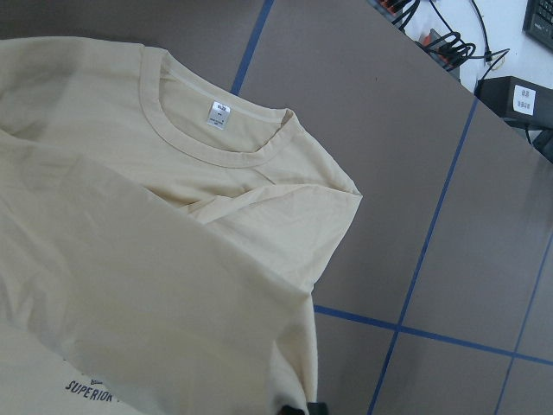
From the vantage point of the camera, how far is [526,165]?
78.1 centimetres

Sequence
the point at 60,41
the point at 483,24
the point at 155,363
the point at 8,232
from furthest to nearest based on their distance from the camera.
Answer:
the point at 483,24, the point at 60,41, the point at 8,232, the point at 155,363

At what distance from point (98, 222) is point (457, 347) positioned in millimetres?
704

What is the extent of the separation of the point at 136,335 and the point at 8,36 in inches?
11.00

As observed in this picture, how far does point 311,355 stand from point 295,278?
32.8 centimetres

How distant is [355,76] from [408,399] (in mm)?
537

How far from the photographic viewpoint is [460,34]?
0.768 metres

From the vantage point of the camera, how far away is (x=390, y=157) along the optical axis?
583 millimetres

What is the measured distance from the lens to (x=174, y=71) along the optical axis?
15.97 inches

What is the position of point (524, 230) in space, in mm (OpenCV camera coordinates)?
(502, 41, 811)

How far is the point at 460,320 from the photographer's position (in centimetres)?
73.4

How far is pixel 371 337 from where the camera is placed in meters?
0.615

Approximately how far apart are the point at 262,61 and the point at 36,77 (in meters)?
0.226

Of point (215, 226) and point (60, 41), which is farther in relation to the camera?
point (215, 226)

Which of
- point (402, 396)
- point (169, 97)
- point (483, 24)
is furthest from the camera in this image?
point (483, 24)

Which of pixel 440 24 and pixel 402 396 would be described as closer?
pixel 402 396

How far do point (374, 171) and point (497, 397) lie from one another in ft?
2.054

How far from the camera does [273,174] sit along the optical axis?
0.481m

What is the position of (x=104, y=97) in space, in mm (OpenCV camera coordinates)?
(-160, -105, 375)

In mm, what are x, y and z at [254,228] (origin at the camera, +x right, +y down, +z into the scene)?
(-26, 22, 473)

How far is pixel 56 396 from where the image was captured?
1.264 feet

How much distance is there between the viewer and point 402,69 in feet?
1.871

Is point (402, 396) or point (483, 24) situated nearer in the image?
point (402, 396)
